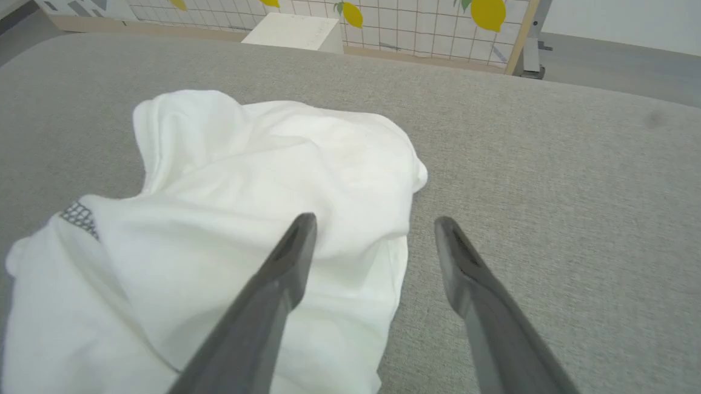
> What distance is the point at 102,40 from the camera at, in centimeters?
around 42.9cm
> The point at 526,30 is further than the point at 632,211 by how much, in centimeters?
around 46.5cm
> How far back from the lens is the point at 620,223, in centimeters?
around 19.3cm
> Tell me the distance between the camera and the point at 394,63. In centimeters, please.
around 32.8cm
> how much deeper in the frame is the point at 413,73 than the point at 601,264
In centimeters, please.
around 13.3cm
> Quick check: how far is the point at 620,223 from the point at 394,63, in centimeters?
around 25.4cm
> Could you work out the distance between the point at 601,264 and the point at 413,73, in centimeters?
around 23.7cm
